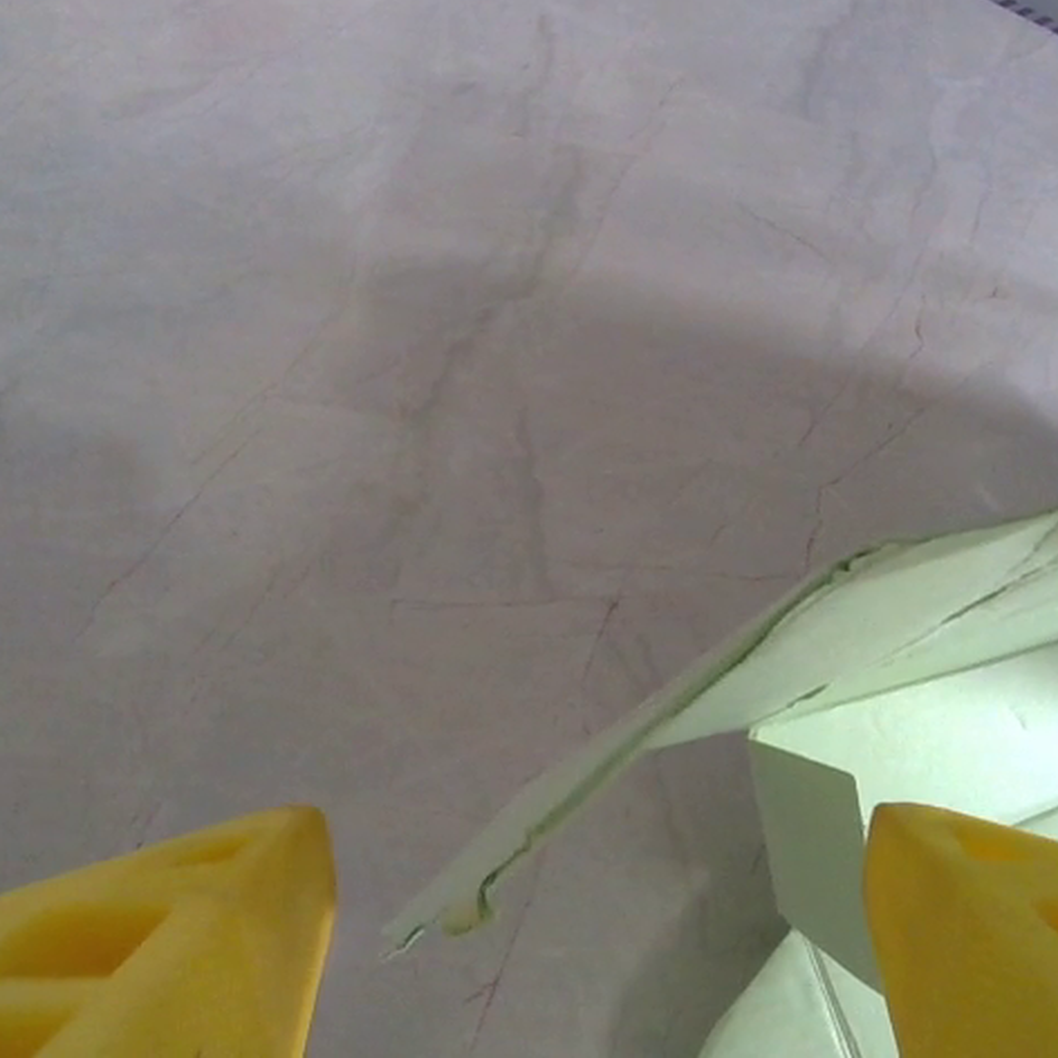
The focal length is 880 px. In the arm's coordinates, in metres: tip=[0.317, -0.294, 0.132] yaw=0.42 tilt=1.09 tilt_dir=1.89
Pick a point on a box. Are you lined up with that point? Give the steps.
Box: at (1007, 700)
Spot straight below the gripper: (489, 1004)
Gap right in the image: about 0.117 m
Gap up in the image: about 0.063 m
Image right, in the arm's axes = (cos(yaw), sin(yaw)) = (cos(0.42), sin(0.42)) = (0.913, 0.408)
Image up, in the arm's axes = (-sin(yaw), cos(yaw)) = (-0.408, 0.913)
Move = gap right * image right + gap up * image up = 0.117 * (0.913, 0.408) + 0.063 * (-0.408, 0.913) = (0.081, 0.105) m
Goal = tip + move = (0.317, -0.294) + (0.081, 0.105) = (0.398, -0.189) m
Length of the move = sqrt(0.081^2 + 0.105^2) = 0.133 m
Lined up (within 0.02 m)? 0.133 >= 0.02, so no
